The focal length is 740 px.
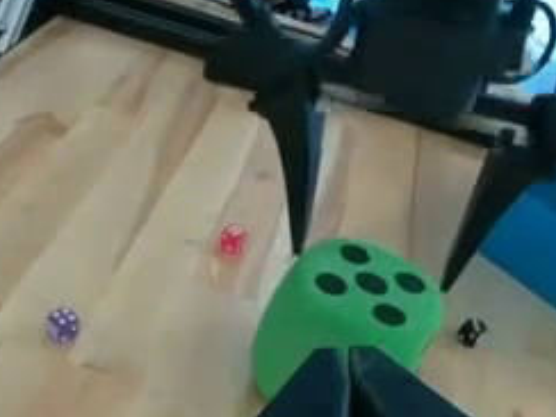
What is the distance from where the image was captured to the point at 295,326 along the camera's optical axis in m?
0.36

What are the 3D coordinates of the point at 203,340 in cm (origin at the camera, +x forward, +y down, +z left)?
(42.7, 7.7, 4.2)

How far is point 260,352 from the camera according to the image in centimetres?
38.2

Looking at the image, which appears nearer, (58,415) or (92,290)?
(58,415)

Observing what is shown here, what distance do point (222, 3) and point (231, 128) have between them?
0.26 metres

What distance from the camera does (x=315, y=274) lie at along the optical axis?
0.37 meters

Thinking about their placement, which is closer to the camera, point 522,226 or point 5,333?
point 5,333

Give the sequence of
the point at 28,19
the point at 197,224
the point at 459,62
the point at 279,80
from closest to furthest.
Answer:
1. the point at 459,62
2. the point at 279,80
3. the point at 197,224
4. the point at 28,19

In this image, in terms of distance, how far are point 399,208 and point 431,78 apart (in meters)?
0.33

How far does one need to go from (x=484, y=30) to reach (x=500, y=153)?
7.4cm

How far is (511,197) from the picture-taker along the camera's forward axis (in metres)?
0.33

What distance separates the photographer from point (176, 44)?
0.75 meters

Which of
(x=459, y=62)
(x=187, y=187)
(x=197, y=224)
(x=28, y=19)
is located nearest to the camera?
(x=459, y=62)

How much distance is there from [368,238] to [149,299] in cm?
18.5

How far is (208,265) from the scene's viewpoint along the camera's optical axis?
48.5 cm

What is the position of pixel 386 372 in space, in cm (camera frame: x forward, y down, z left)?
(9.4, 2.1, -1.4)

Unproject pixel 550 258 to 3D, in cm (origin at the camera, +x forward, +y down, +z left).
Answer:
(52.7, 3.6, -19.5)

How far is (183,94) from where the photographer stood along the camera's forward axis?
2.217ft

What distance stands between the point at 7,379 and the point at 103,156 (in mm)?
229

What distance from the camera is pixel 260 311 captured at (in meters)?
0.46

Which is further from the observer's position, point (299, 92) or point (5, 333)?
point (5, 333)

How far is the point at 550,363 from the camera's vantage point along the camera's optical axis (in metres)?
0.49

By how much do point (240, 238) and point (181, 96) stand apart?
0.20 meters
